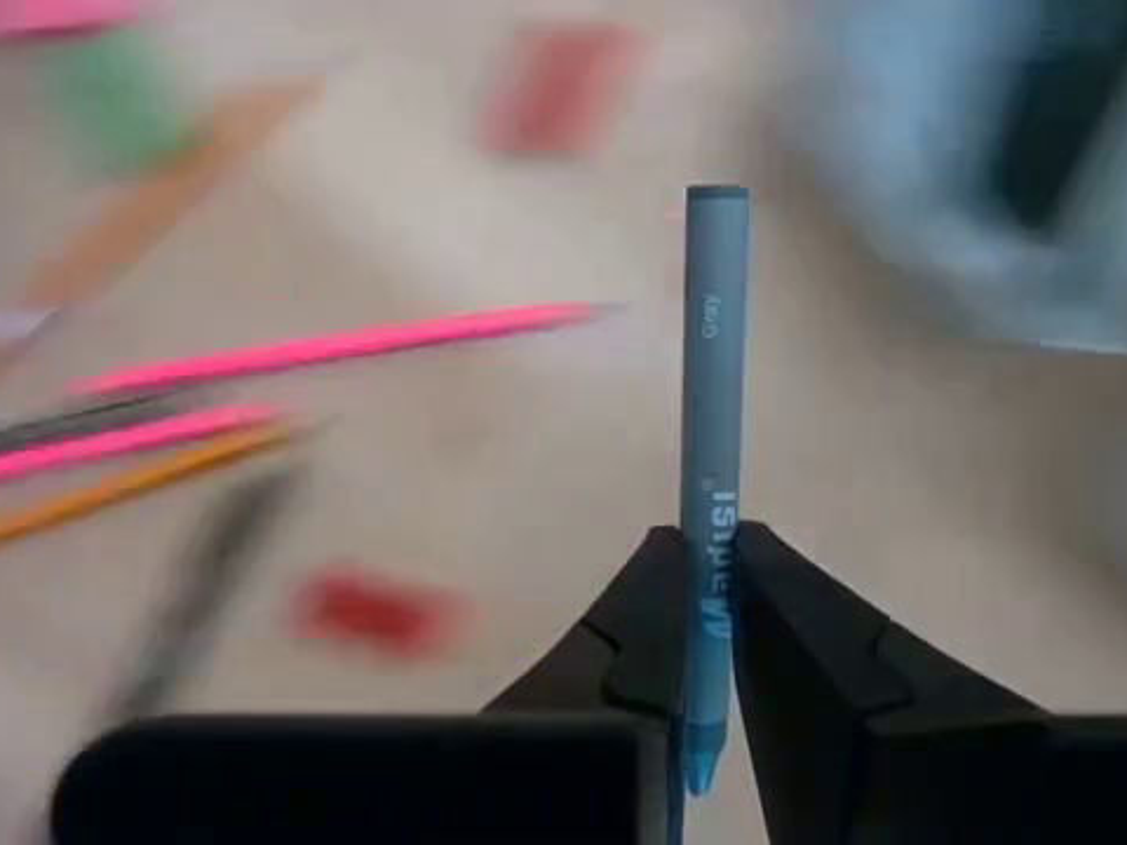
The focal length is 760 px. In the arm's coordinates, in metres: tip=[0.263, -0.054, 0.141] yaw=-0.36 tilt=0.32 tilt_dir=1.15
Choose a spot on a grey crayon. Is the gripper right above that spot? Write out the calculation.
Grey crayon: at (712, 353)
Going straight down, the gripper lands at: (651, 464)
Gap right in the picture ≈ -0.001 m
Gap up in the picture ≈ 0.028 m
Picture right, in the arm's axes = (cos(yaw), sin(yaw)) = (cos(-0.36), sin(-0.36)) = (0.936, -0.352)
Picture up, in the arm's axes = (-sin(yaw), cos(yaw)) = (0.352, 0.936)
Move = gap right × picture right + gap up × picture up = -0.001 × (0.936, -0.352) + 0.028 × (0.352, 0.936) = (0.009, 0.027) m
Target = tip + move = (0.263, -0.054) + (0.009, 0.027) = (0.272, -0.027) m
Length of the move = √(0.009² + 0.027²) = 0.028 m
Lined up (within 0.02 m)? 0.028 ≥ 0.02, so no
